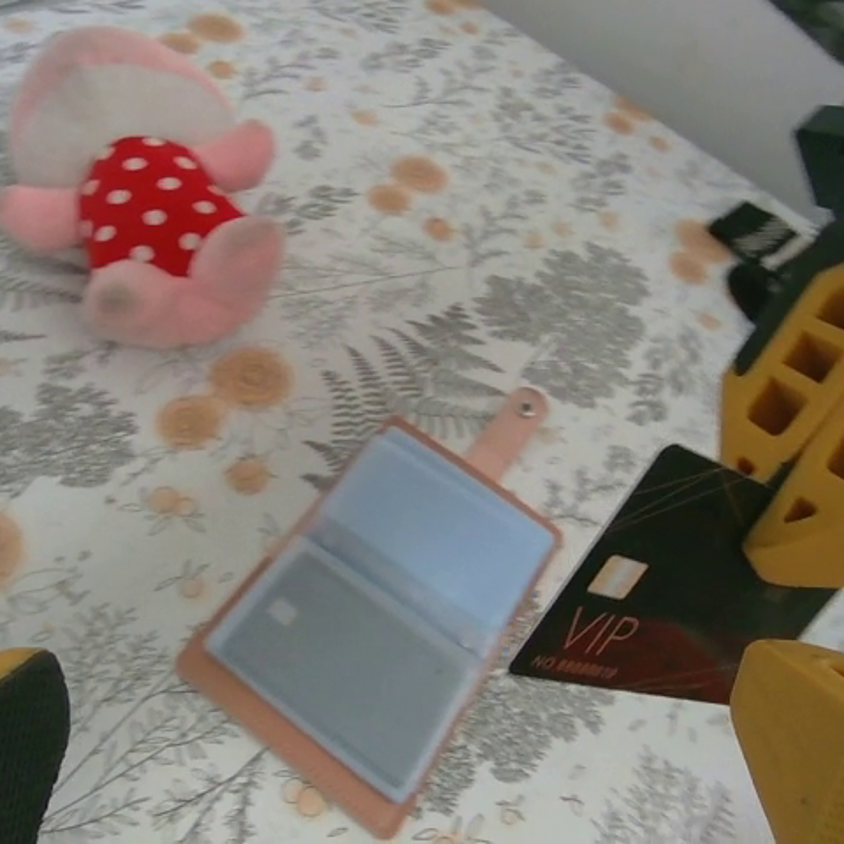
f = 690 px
Suppose a tracker confused the two and placed the grey credit card near 338,660 at the black VIP credit card near 672,598's location. In the image, is its error toward the left or right? right
After turning this image a quarter turn clockwise, is the grey credit card near 338,660 above or below the black VIP credit card near 672,598? above
First claim: the grey credit card near 338,660 is closer to the camera than the black VIP credit card near 672,598. Second claim: the black VIP credit card near 672,598 is closer to the camera than the grey credit card near 338,660. Which should be rejected, the second claim or the first claim? the first claim
